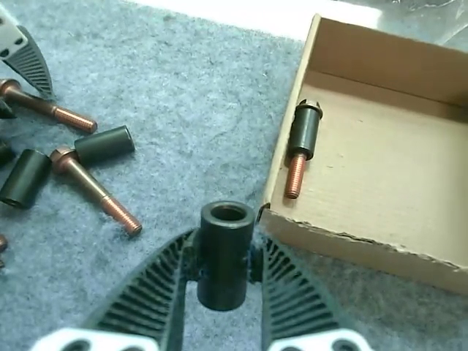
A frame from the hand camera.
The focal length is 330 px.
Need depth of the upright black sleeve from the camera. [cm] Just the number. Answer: 11.4
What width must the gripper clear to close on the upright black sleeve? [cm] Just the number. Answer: 1.9
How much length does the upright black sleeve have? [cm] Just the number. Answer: 4.0
